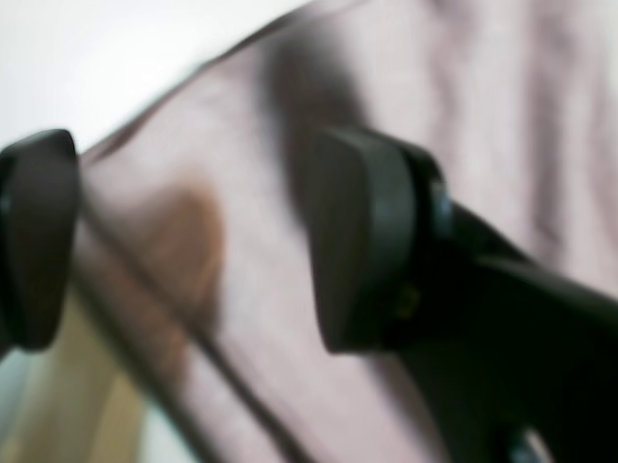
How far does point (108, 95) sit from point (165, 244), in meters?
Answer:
0.046 m
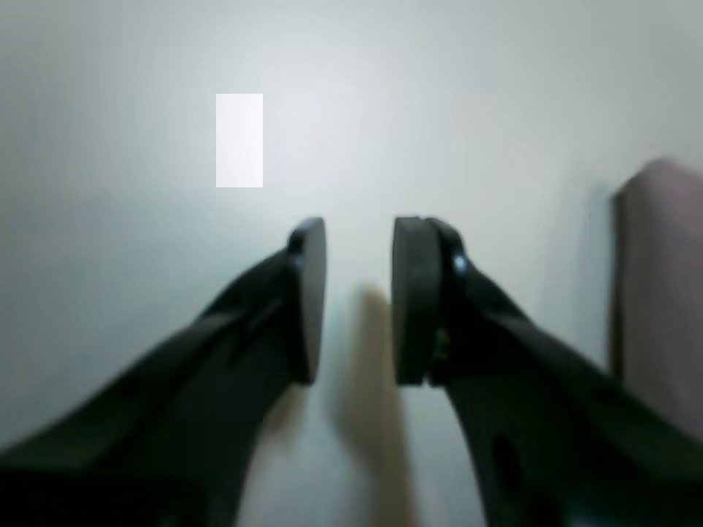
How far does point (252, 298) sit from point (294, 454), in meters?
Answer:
0.064 m
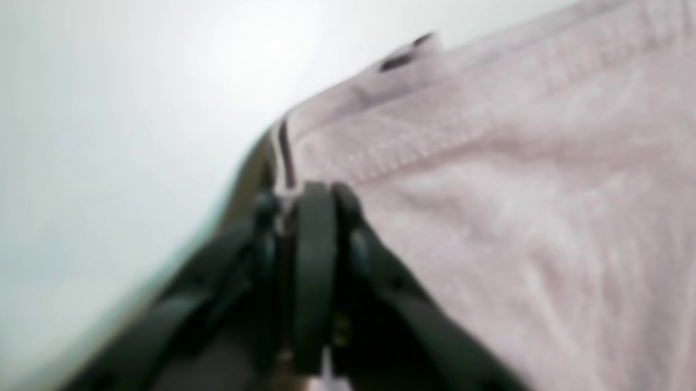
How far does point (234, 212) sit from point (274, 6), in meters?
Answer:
0.061 m
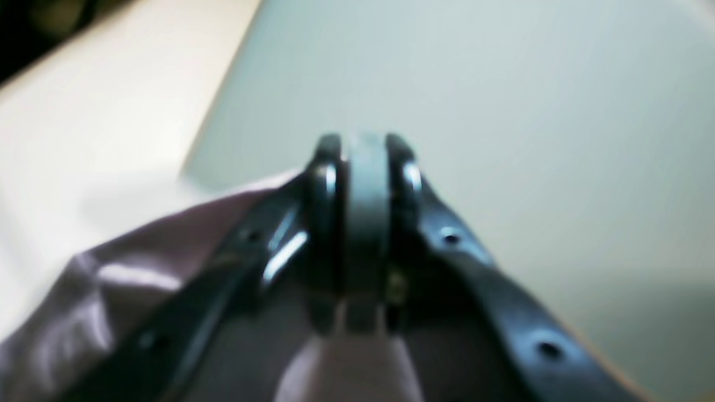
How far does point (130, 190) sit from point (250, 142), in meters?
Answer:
0.179 m
